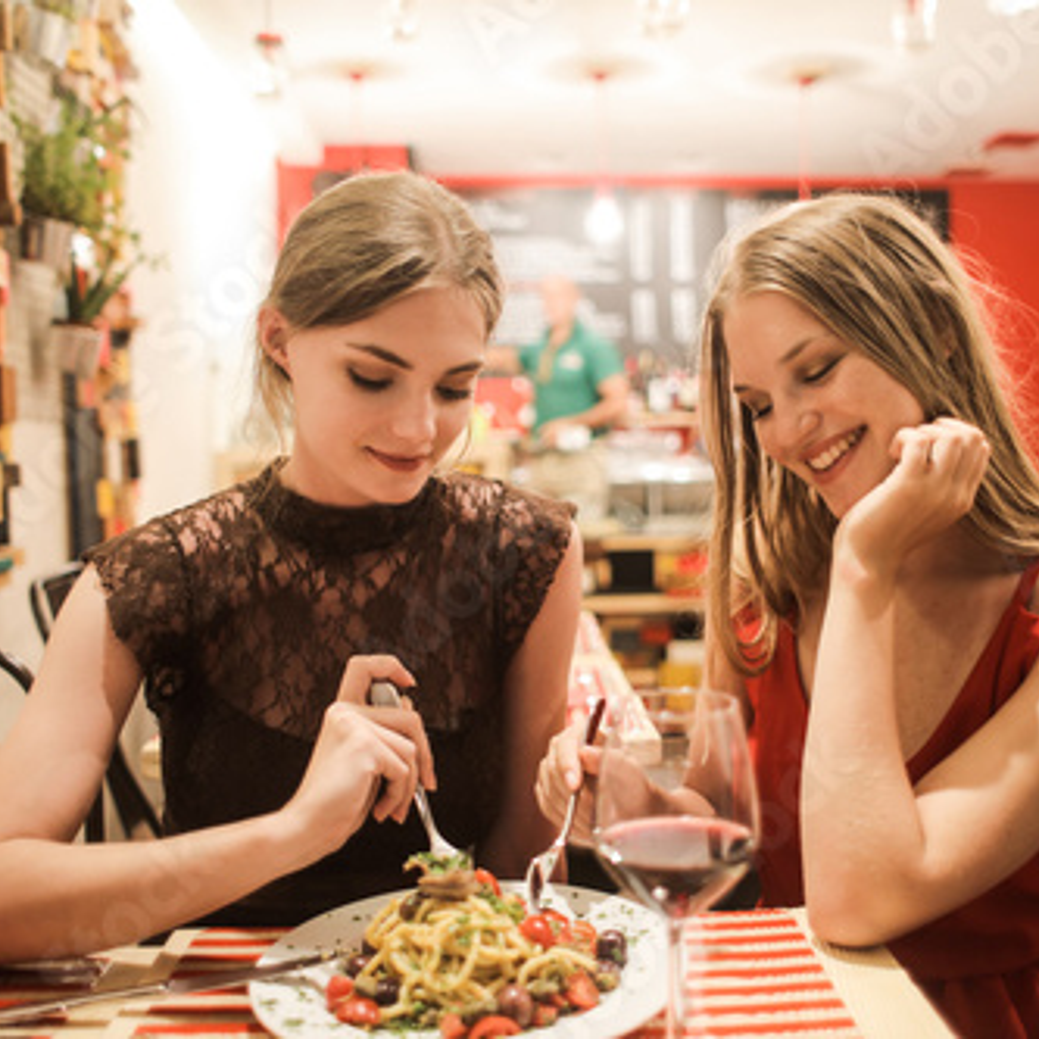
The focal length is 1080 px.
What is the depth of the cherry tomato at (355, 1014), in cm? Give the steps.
Edge pixels: (336, 1006), (380, 1017)
Physical size ≈ 3.4 cm
Size in the image = √((380 - 336)² + (1017 - 1006)²) = 45 px
Depth = focal length × physical size / size in the image = 1080 × 3.4 / 45 = 81.6 cm
